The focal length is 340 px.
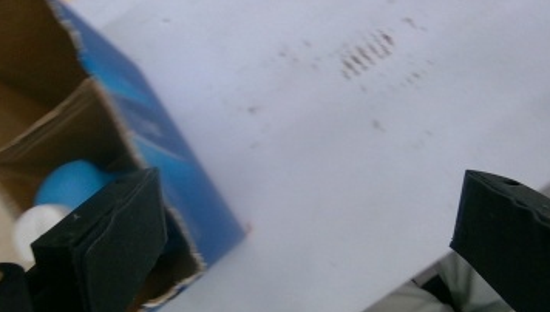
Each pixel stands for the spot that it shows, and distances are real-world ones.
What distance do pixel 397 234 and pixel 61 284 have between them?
365 millimetres

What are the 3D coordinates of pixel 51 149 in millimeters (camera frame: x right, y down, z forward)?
(-180, -6, 268)

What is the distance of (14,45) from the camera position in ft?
0.94

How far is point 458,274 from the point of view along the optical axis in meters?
0.52

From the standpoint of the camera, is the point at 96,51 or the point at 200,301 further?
the point at 200,301

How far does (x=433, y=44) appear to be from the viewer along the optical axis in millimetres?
392

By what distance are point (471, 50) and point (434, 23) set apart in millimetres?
53

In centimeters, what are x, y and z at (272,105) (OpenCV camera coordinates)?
(-0.3, -5.9, 39.5)

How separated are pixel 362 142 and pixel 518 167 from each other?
6.94 inches

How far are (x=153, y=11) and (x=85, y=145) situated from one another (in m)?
0.20

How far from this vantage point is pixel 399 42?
1.294ft

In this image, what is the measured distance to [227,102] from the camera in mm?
398

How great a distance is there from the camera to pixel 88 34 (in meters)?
0.28

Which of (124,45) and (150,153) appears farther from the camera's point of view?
(124,45)

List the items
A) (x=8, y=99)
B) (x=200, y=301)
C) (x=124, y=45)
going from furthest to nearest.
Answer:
(x=124, y=45)
(x=200, y=301)
(x=8, y=99)

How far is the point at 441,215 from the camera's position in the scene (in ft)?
1.22

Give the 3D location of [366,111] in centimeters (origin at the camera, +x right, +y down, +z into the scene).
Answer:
(10.6, -5.1, 38.9)

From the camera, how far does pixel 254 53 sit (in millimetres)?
403

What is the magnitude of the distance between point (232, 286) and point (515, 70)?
16.07 inches

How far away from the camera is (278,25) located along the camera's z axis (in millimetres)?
404

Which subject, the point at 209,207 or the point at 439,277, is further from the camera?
the point at 439,277

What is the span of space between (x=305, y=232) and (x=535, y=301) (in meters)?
0.32

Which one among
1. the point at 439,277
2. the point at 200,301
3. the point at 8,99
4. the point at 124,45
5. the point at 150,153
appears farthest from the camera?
the point at 439,277
